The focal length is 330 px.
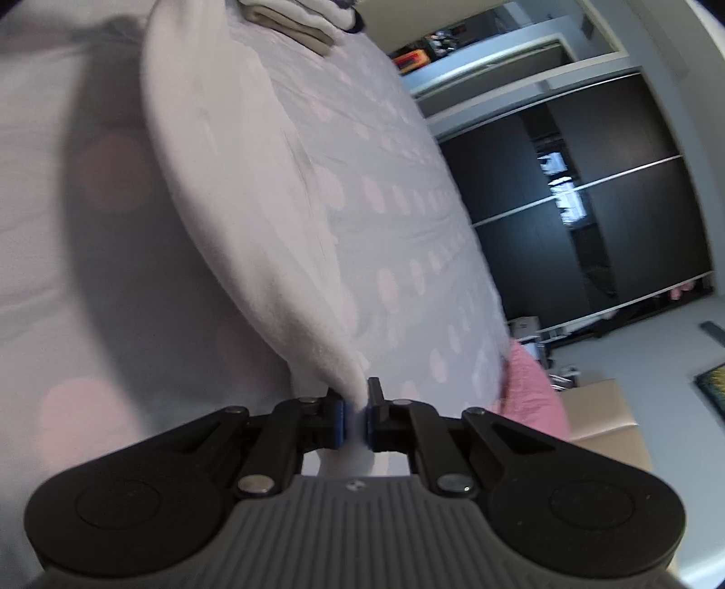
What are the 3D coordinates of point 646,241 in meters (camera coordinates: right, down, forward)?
(2.113, -0.472, 1.774)

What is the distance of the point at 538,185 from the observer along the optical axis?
2098 mm

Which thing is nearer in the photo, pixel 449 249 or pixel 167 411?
pixel 167 411

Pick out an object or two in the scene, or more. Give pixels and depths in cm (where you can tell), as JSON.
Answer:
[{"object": "dark sliding wardrobe", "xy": [589, 204], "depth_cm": 194.2}, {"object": "garment", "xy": [254, 217]}]

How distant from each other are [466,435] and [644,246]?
107.18 inches

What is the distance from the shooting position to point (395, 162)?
2.484 feet

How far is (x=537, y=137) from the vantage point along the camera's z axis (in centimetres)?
200.7

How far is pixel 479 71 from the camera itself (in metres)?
2.992

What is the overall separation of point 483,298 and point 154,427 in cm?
118.5

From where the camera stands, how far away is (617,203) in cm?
182.8

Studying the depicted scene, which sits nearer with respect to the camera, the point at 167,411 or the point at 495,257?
the point at 167,411

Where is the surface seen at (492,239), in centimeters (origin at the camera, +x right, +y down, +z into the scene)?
(100.5, -48.8, 234.5)

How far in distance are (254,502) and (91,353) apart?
0.563 ft

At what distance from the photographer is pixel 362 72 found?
0.828 m

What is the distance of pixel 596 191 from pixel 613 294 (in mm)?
768

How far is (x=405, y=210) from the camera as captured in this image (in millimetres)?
706

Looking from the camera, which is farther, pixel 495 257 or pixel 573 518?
pixel 495 257

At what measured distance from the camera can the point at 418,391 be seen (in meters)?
0.509
